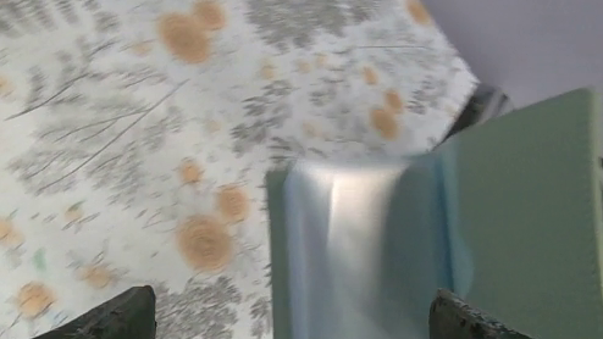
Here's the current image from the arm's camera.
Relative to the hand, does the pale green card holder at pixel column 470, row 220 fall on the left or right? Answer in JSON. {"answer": "right"}
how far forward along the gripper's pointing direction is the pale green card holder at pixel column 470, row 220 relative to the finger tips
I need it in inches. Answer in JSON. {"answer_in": 1.6}
